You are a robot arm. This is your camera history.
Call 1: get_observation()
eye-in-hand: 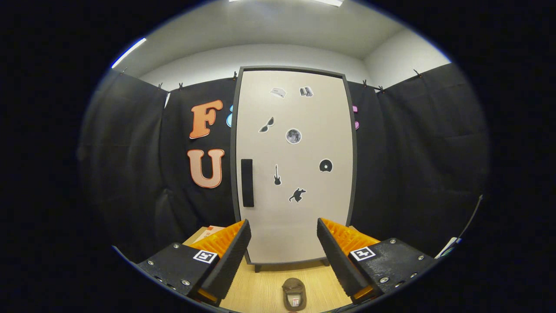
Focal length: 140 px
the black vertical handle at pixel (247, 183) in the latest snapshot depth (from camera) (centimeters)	29.8
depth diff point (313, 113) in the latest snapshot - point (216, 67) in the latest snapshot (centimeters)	-57.4
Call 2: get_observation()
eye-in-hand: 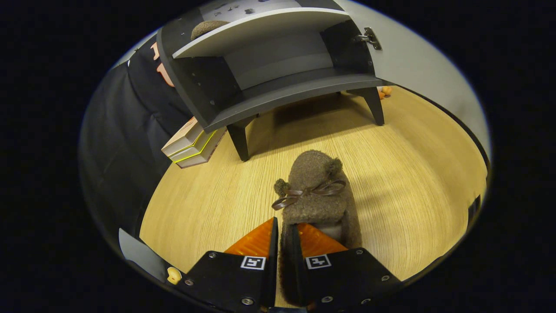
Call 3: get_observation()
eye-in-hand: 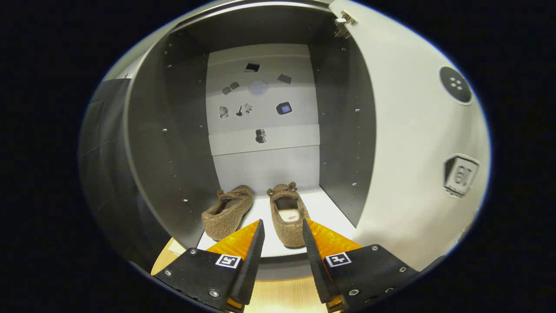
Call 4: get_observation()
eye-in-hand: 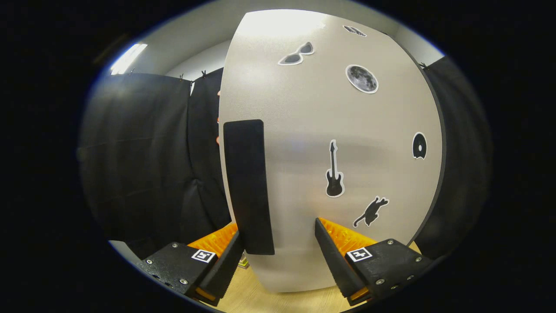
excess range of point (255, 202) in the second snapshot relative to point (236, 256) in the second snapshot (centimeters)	14.6
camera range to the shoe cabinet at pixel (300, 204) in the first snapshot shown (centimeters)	31.8
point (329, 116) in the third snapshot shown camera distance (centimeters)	33.5
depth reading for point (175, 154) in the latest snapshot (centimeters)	71.1
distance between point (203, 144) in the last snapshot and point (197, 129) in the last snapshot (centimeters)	11.9
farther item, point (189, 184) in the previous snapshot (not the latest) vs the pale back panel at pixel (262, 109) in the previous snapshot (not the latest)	pale back panel at pixel (262, 109) in the previous snapshot (not the latest)
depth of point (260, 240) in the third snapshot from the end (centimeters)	9.3
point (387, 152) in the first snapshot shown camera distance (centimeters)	89.6
